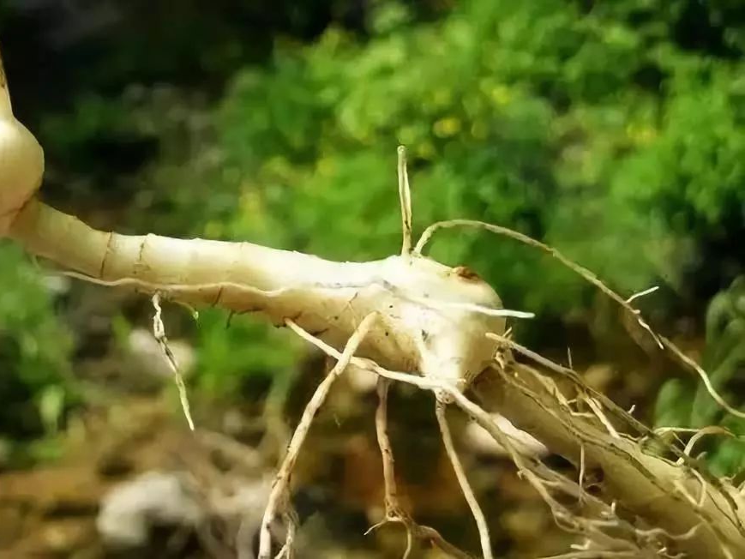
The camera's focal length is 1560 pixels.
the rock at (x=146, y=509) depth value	1.55 metres.
